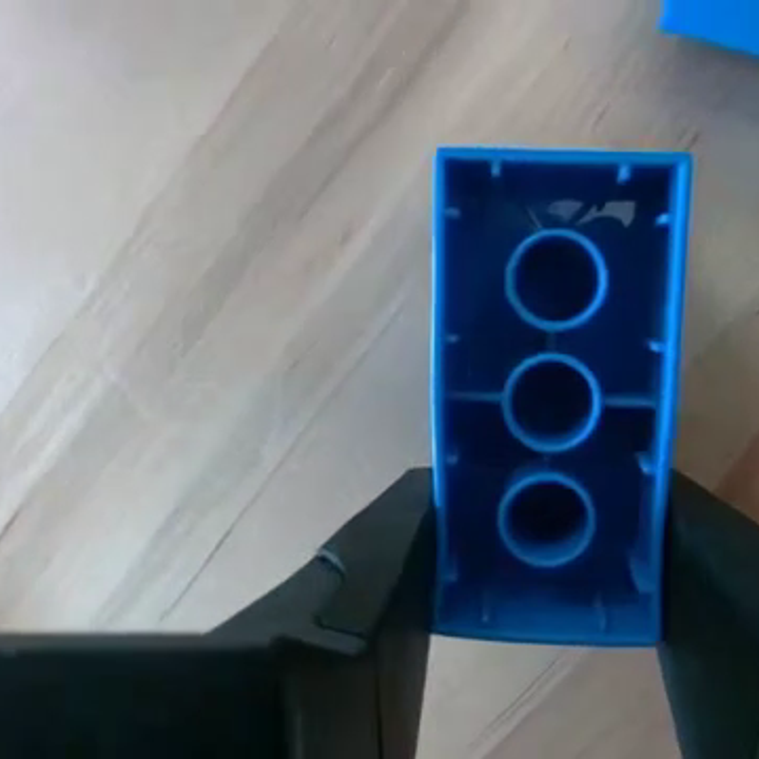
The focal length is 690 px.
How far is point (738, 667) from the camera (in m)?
0.069
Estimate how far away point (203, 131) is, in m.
0.117
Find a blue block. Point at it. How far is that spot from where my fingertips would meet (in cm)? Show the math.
Where the fingertips would meet: pixel (538, 505), depth ≈ 11.0 cm
Blue block: pixel (557, 220), depth ≈ 9.1 cm
Forward = object depth - fingertip depth = 9.1 - 11.0 = -1.9 cm
Right of the fingertips ≈ 0.1 cm
Down from the fingertips ≈ -4.1 cm
Distance = √(forward² + right² + down²) = √((-1.9)² + 0.1² + (-4.1)²) = 4.5 cm
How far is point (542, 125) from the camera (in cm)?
11.0
